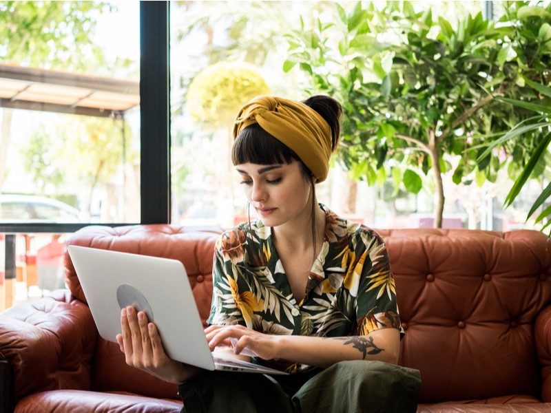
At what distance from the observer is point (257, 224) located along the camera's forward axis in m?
1.59

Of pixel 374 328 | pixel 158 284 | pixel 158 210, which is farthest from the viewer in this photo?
pixel 158 210

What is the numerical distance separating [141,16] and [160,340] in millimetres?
1748

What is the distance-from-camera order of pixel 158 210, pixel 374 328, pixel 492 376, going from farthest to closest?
1. pixel 158 210
2. pixel 492 376
3. pixel 374 328

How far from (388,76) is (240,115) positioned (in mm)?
889

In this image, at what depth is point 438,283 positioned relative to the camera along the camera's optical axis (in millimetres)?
2008

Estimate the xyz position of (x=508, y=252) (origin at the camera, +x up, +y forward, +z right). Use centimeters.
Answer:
(-16, 200, 83)

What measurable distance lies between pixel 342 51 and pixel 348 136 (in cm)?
35

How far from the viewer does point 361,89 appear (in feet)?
7.45

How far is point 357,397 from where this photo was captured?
107 cm

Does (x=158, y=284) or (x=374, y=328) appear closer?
(x=158, y=284)

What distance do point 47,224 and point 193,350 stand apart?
1.63 meters

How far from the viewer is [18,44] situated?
247 cm

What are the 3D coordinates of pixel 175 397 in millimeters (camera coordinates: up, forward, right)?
(-665, 1949, -346)

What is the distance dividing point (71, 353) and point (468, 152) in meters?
1.73

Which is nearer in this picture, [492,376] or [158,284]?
[158,284]

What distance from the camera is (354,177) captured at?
97.7 inches

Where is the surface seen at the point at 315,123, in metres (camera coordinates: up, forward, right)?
(0.21, 1.44, 0.10)

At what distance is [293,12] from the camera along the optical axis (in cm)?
271

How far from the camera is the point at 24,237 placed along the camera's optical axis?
2.47m

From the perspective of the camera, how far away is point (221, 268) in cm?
150

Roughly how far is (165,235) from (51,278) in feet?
2.46

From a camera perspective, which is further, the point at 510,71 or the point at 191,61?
the point at 191,61
